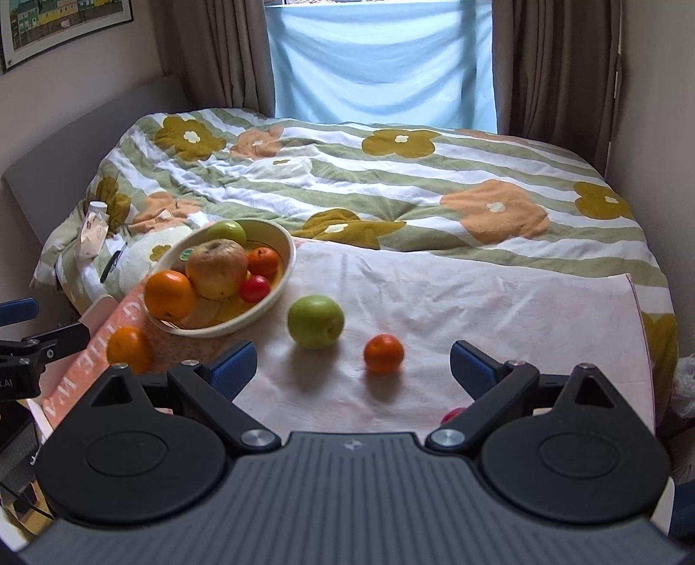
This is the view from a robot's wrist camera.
Input: Edge to edge, how wide is the green apple at (315, 318)?
Output: 2.1 inches
Input: Depth to the green apple at (315, 318), please.
Output: Its depth is about 11.2 inches.
Input: Could you estimate how far the large round orange at (170, 295) is from the camera?
Output: Roughly 11.7 inches.
